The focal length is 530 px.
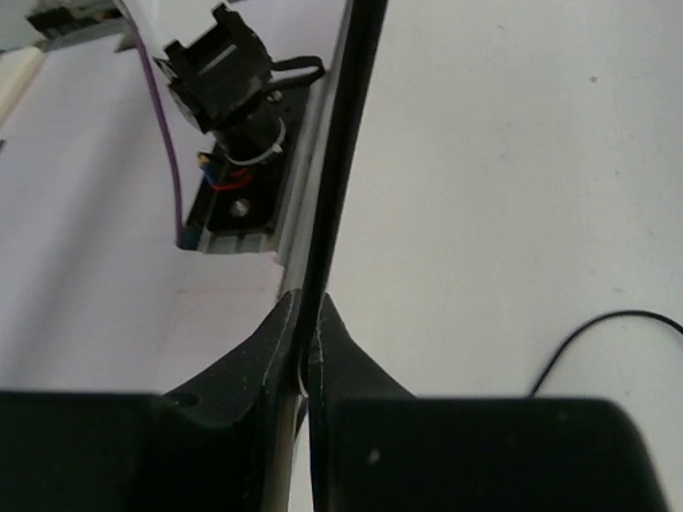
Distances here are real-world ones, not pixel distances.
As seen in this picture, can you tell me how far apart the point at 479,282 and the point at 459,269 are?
0.72 inches

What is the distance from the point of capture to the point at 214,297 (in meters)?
0.447

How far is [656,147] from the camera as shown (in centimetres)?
38.4

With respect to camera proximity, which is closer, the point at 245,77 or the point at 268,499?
the point at 268,499

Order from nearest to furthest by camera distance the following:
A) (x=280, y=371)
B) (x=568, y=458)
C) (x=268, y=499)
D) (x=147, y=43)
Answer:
(x=568, y=458), (x=268, y=499), (x=280, y=371), (x=147, y=43)

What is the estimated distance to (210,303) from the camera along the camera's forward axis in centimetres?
44.5

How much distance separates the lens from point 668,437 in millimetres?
287

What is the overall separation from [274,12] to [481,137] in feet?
1.222

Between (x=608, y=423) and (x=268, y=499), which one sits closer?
(x=608, y=423)

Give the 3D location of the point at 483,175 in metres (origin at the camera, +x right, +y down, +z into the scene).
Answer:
(0.113, -0.065, 0.423)

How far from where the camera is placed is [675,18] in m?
0.443

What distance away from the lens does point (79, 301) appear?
0.503 meters

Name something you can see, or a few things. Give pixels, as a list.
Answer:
- cord [350, 118]

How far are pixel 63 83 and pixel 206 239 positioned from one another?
0.484m

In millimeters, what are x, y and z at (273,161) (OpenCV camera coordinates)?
(-65, -90, 502)

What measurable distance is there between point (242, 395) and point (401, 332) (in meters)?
0.303

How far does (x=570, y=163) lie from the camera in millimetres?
401

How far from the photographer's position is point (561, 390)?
1.037ft
